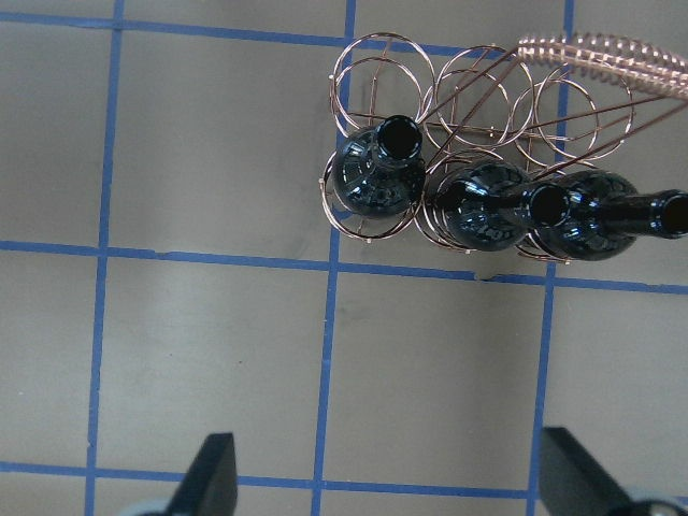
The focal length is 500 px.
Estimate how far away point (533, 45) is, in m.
0.220
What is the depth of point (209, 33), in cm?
52.1
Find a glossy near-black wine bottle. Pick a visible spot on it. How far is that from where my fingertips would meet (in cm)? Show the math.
Where the fingertips would meet: at (384, 441), depth ≈ 16.0 cm
Glossy near-black wine bottle: at (388, 153), depth ≈ 27.8 cm
Forward = object depth − fingertip depth = 27.8 − 16.0 = 11.8 cm
Right of the fingertips ≈ 1.1 cm
Down from the fingertips ≈ -11.7 cm
Distance = √(forward² + right² + down²) = √(11.8² + 1.1² + (-11.7)²) = 16.7 cm
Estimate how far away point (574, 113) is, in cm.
53.8
